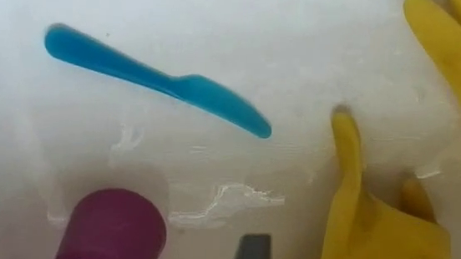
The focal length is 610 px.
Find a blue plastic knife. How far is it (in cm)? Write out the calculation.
Location: (158, 80)
Edges: (44, 34), (268, 121)
Span in the image = sqrt((268 - 44)^2 + (121 - 34)^2) = 240 px
Real span: about 16.9 cm
Distance from the camera = focal length * real span / span in the image = 610 * 16.9 / 240 = 43.0 cm
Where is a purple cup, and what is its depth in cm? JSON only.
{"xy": [108, 251], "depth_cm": 42.2}
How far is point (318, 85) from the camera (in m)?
0.465
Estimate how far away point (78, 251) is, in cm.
41.6
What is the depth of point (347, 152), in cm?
47.0
